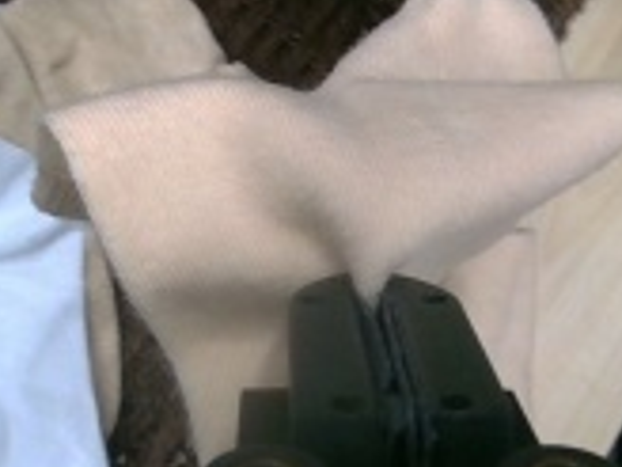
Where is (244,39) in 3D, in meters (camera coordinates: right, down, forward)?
(-0.026, -0.074, 0.322)

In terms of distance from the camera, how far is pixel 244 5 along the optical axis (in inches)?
12.78

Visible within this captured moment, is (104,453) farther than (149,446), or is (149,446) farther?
(149,446)

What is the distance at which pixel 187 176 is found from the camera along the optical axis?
114 millimetres

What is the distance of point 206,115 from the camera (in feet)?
0.37

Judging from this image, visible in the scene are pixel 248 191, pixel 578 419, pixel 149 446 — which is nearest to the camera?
pixel 248 191

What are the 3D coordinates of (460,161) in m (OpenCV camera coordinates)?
(0.024, -0.011, 0.132)

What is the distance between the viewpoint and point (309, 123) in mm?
120

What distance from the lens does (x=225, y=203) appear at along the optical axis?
0.383 ft

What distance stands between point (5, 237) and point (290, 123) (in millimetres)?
183

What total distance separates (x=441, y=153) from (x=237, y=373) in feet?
0.15

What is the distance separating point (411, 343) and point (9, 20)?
0.23 m

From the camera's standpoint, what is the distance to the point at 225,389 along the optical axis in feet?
0.42

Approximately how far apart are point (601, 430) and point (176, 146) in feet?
0.98

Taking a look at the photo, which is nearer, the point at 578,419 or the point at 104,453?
the point at 104,453

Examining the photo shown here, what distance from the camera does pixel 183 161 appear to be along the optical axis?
0.372 ft

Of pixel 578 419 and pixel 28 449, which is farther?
pixel 578 419

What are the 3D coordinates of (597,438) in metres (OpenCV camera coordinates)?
(0.123, 0.089, 0.353)

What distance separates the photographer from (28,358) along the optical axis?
0.27 metres

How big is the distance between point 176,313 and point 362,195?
0.03m

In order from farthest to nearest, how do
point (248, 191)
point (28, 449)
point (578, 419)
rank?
1. point (578, 419)
2. point (28, 449)
3. point (248, 191)

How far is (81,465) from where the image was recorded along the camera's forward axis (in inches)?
10.30

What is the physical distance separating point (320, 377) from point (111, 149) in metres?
0.04
